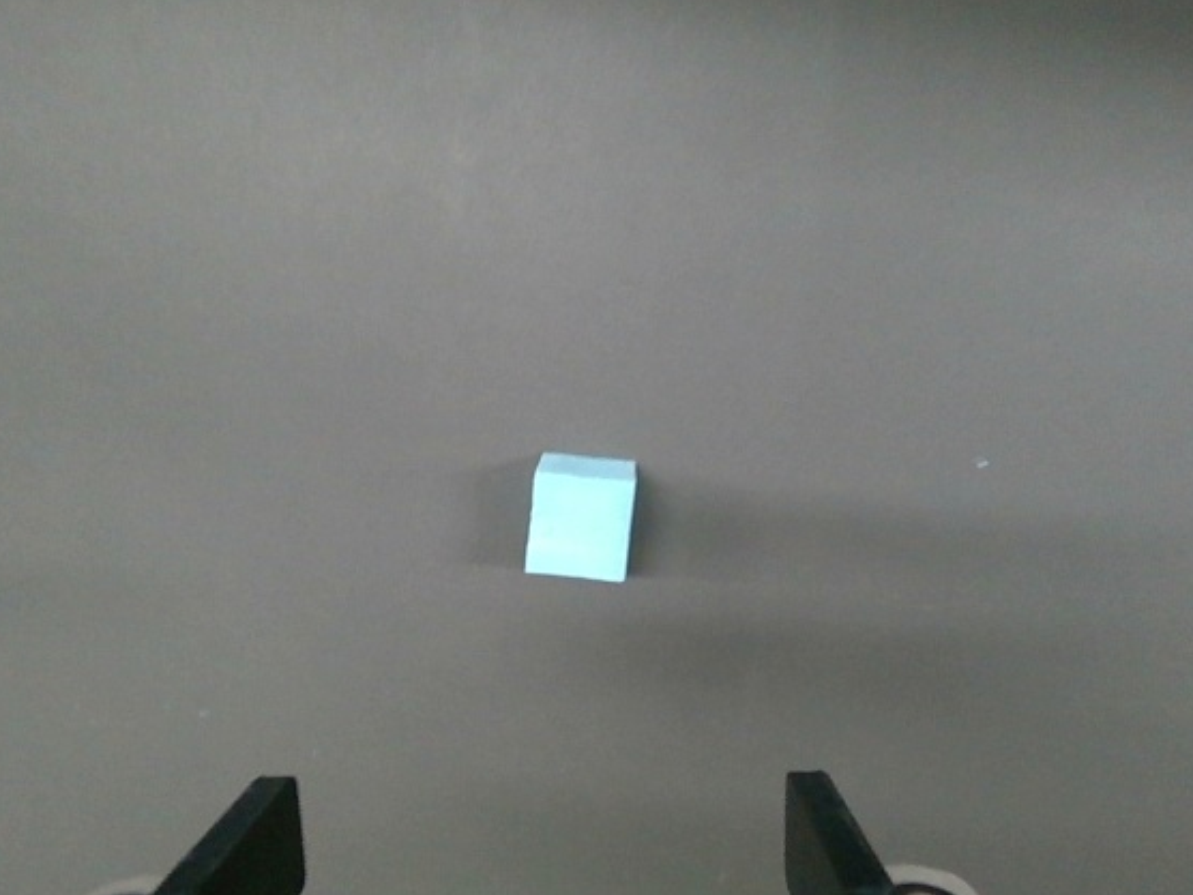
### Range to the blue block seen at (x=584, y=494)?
18.4 inches

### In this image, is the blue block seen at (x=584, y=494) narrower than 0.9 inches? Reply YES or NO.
NO

